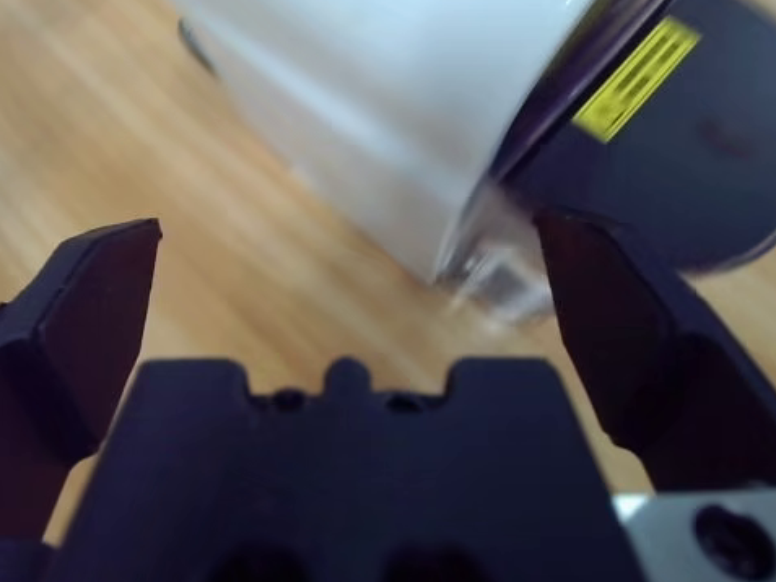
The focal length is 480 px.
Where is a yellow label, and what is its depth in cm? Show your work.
Location: (640, 77)
Edges: (620, 64), (652, 93)
Size in the image = sqrt((652 - 620)^2 + (93 - 64)^2) = 43 px
True size ≈ 1.3 cm
Distance from the camera = focal length * true size / size in the image = 480 * 1.3 / 43 = 14.5 cm
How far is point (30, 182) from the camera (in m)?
0.351
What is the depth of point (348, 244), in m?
0.316
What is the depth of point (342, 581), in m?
0.039
